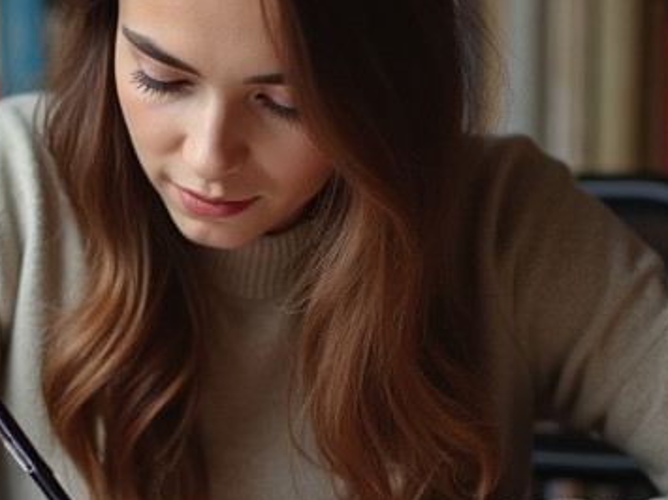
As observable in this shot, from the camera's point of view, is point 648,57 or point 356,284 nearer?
point 356,284

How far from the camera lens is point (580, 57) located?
230cm

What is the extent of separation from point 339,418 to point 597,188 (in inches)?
19.2

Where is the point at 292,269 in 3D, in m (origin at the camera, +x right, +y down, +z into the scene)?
(-0.03, 0.02, 1.43)

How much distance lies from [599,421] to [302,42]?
48cm

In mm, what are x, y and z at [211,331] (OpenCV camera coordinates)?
(-100, 67, 1443)

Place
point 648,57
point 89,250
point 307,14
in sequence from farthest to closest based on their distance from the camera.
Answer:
point 648,57 → point 89,250 → point 307,14

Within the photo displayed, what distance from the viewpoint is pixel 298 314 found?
1.43m

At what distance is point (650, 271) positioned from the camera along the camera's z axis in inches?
57.3

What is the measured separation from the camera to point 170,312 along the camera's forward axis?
1.39 metres

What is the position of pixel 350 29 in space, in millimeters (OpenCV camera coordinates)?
(11, -150, 1213)

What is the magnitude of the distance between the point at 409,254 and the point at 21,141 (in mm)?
353

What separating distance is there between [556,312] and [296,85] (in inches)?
14.7

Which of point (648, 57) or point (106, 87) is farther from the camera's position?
point (648, 57)

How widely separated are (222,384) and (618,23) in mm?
1045

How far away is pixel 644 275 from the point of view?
145 cm

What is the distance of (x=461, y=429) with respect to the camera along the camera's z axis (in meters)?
1.36

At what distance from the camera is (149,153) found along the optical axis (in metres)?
1.28

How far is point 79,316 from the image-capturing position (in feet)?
4.51

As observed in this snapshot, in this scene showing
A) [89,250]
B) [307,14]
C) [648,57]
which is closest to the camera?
[307,14]

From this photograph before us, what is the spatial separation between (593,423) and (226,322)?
32cm

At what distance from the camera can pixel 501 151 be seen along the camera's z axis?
152 cm

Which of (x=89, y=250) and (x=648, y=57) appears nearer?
(x=89, y=250)
